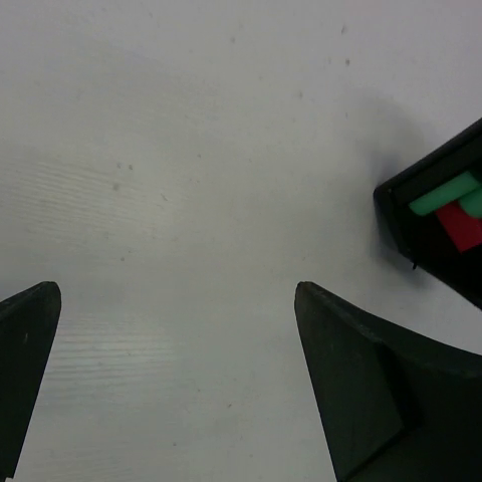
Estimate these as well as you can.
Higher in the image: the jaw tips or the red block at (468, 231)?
the red block at (468, 231)
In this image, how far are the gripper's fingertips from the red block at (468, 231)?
0.322 m
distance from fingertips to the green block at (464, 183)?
0.297 m
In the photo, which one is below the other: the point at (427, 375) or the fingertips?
the point at (427, 375)
